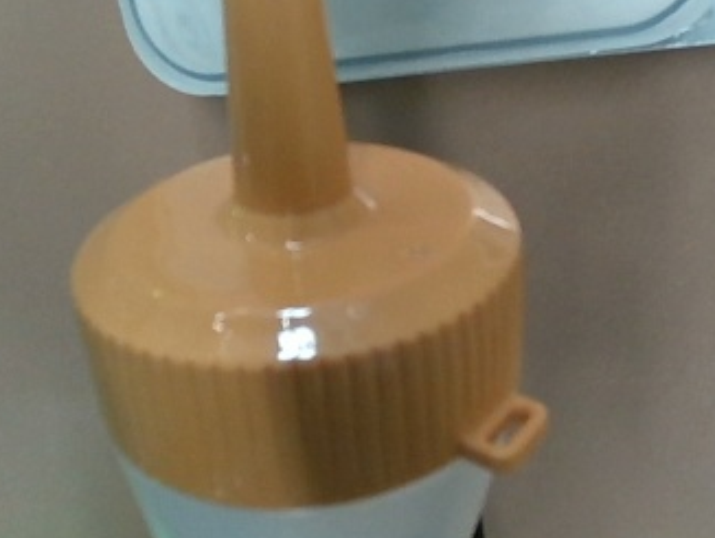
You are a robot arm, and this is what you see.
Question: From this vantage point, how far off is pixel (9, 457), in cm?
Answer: The depth of pixel (9, 457) is 36.4 centimetres.

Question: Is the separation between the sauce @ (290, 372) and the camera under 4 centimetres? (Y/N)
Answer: N.

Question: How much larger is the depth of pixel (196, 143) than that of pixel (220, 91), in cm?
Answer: Measured from the camera, pixel (196, 143) sits behind pixel (220, 91) by 5.2 centimetres.

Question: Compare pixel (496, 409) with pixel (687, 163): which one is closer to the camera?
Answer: Comparing how far pixel (496, 409) and pixel (687, 163) are from the camera, the nearer is pixel (496, 409).

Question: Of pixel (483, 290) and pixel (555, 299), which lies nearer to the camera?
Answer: Measured from the camera, the closer of pixel (483, 290) and pixel (555, 299) is pixel (483, 290).

